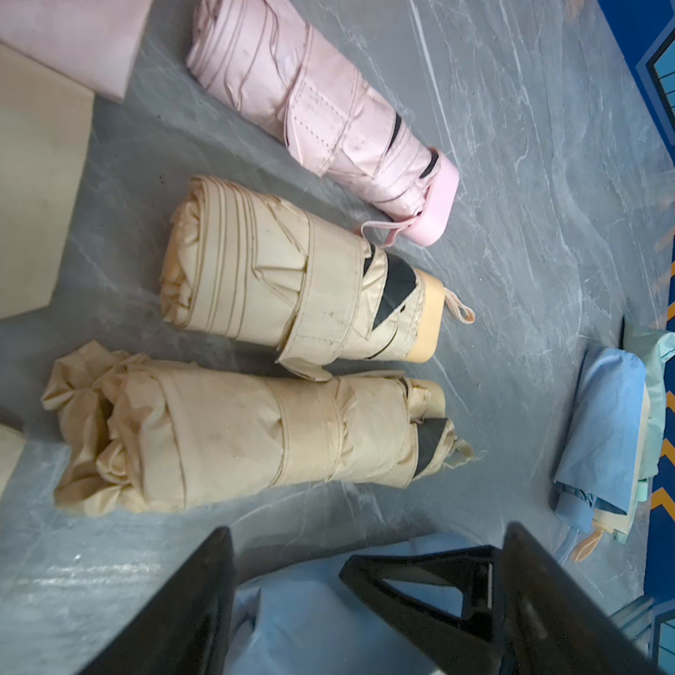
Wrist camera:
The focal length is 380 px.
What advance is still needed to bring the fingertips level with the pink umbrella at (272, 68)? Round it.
12 cm.
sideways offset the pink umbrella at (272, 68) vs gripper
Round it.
Left by 4 cm.
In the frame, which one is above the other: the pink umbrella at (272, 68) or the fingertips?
The pink umbrella at (272, 68).
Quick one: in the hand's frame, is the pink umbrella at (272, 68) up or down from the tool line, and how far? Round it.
Up by 11 cm.
